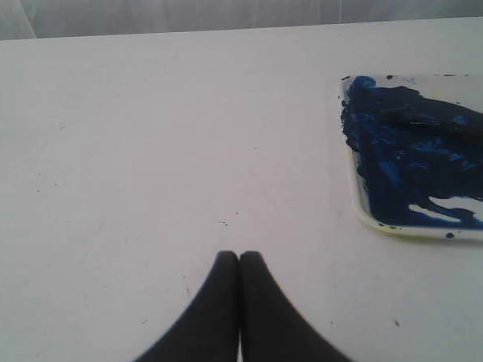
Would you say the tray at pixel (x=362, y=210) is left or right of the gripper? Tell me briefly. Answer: My answer: right.
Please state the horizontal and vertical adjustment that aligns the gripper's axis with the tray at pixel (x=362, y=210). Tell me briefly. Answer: The gripper should go 0.104 m right and 0.071 m down.
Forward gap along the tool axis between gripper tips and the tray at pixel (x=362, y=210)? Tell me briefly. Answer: About 0.195 m along the axis.
